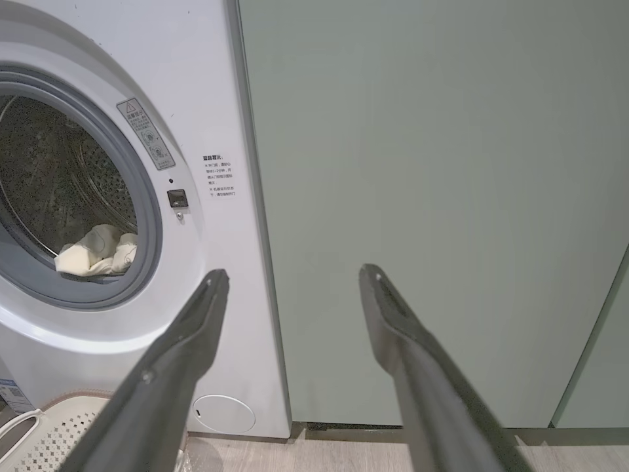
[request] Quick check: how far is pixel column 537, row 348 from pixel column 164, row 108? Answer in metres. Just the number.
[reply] 0.567
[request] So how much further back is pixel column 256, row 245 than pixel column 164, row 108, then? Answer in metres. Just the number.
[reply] 0.072
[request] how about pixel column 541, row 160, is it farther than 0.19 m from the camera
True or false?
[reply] true
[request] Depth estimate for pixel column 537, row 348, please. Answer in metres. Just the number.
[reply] 0.459
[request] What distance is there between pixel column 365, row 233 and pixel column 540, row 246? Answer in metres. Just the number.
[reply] 0.208
